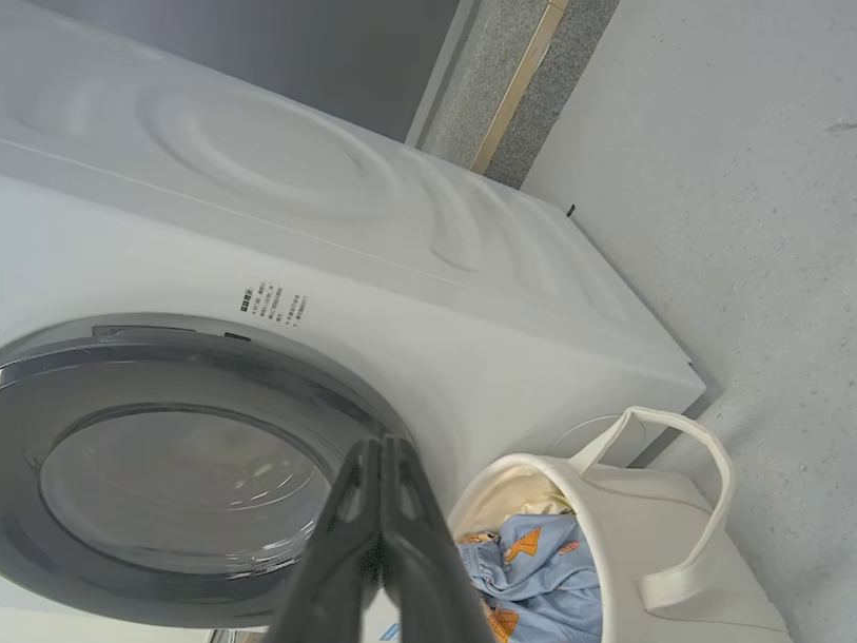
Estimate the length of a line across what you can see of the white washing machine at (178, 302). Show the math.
Physical span ≈ 67.5 cm
Opposite edges: (70, 608), (255, 87)
Span in the image = √((255 − 70)² + (608 − 87)²) = 553 px
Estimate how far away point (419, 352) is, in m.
0.454
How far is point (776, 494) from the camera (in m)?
0.467
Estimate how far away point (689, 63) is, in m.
0.689
